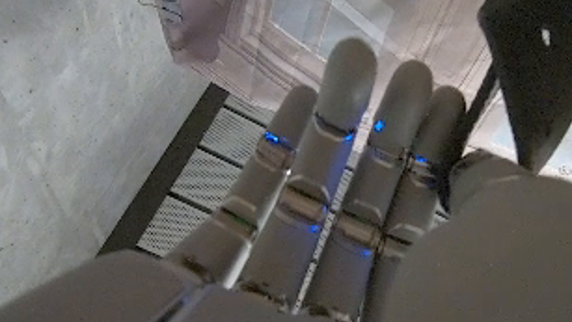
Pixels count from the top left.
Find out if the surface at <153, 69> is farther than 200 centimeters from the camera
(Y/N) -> N.
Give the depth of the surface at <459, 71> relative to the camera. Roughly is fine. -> 52 centimeters.
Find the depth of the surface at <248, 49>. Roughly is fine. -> 71 centimeters.
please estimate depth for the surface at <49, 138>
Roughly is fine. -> 88 centimeters.
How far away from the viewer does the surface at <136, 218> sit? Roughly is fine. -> 138 centimeters.
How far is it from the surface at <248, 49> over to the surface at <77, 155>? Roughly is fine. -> 52 centimeters.
